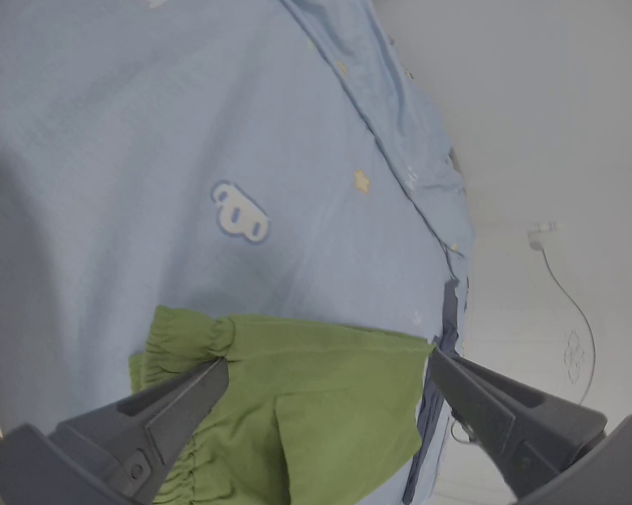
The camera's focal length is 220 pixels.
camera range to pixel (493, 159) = 118.8 centimetres
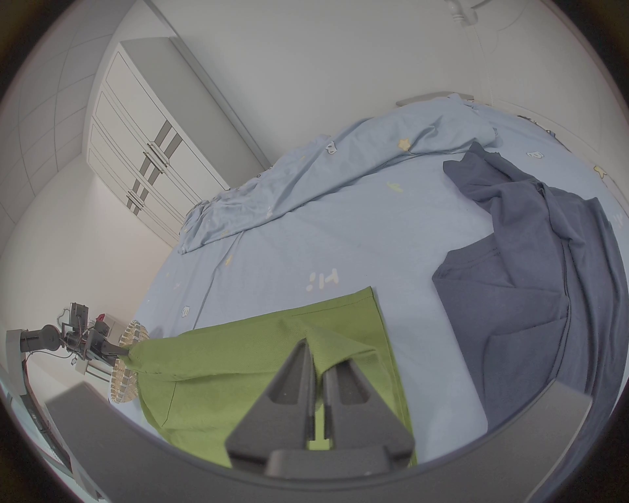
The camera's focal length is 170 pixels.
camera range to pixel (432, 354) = 12.4 centimetres
